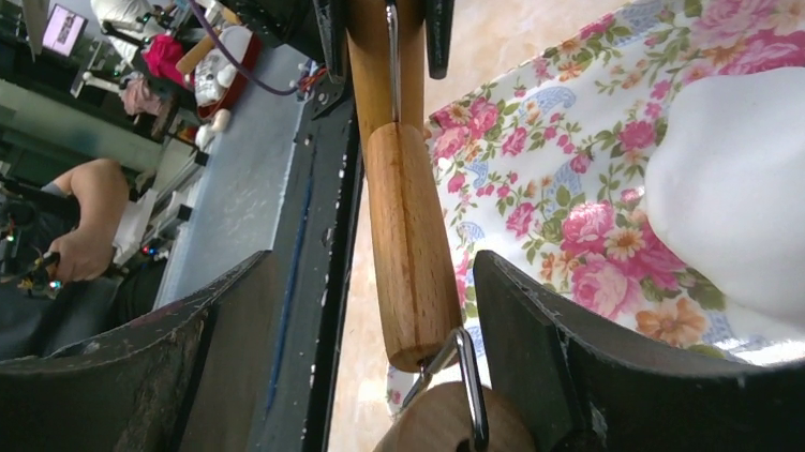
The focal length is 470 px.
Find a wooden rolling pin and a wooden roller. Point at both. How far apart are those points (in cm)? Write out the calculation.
Wooden rolling pin: at (414, 267), depth ~ 13.8 cm
Wooden roller: at (432, 427), depth ~ 9.4 cm
Offset across the image ~ 2.6 cm
Depth offset = 13.8 - 9.4 = 4.4 cm
Total distance = sqrt(offset across the image**2 + depth offset**2) = sqrt(2.6**2 + 4.4**2) = 5.1 cm
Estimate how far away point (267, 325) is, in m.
0.140
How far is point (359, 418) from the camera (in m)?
0.312
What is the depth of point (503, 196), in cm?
27.8
